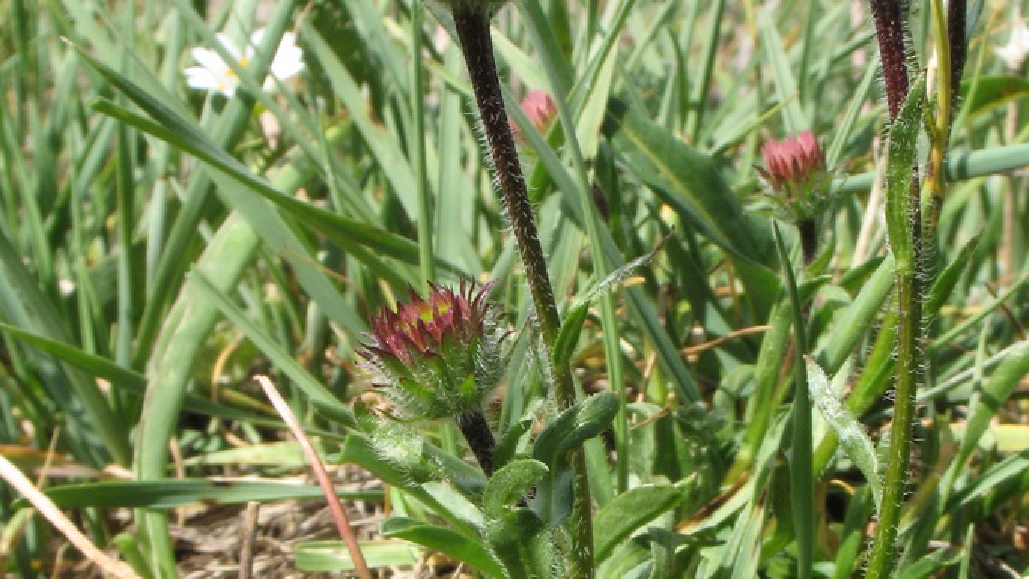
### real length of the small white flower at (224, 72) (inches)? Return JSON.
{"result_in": 0.7}

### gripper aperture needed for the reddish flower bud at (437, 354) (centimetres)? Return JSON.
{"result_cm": 1.1}

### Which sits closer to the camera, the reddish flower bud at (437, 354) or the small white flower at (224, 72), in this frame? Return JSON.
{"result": "reddish flower bud"}

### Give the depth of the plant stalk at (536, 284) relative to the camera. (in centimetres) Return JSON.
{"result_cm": 13.2}

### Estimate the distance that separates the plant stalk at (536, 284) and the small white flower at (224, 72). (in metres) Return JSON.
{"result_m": 0.112}

